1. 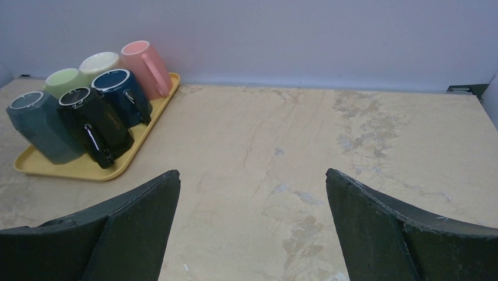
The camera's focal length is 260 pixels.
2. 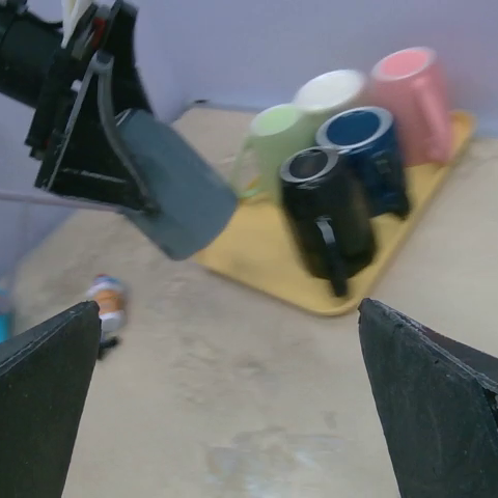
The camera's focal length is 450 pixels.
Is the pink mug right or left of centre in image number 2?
right
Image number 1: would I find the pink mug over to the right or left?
left
